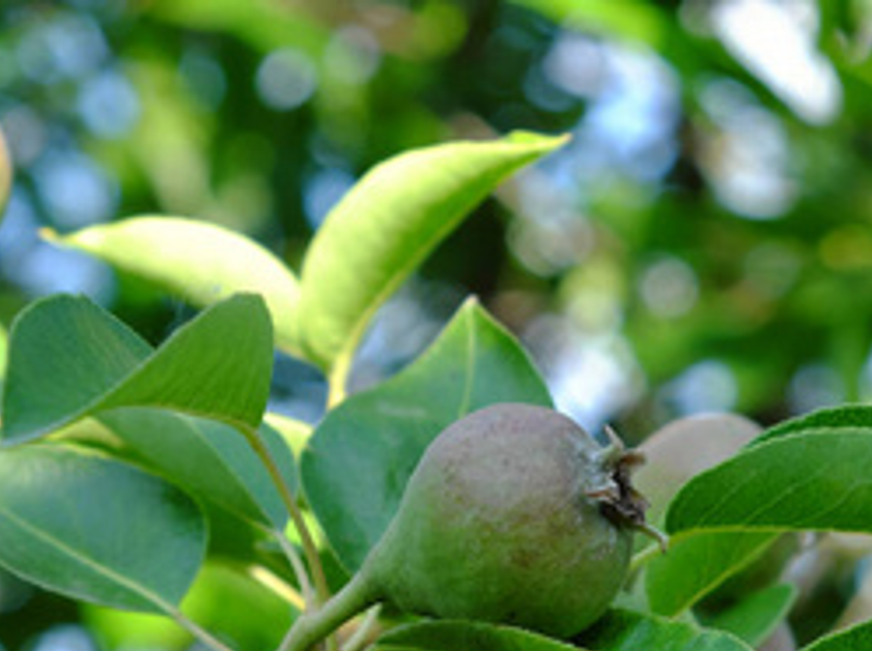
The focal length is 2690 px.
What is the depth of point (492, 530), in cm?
32.4
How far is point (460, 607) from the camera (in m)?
0.329
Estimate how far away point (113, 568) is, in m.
0.405
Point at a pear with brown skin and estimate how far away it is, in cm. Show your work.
Position in the image: (513, 523)
Edges: (362, 568), (635, 491)
Apparent size = sqrt((635 - 362)**2 + (568 - 491)**2) = 284 px
Real size ~ 3.4 cm
Depth = focal length * real size / apparent size = 2690 * 3.4 / 284 = 32.2 cm
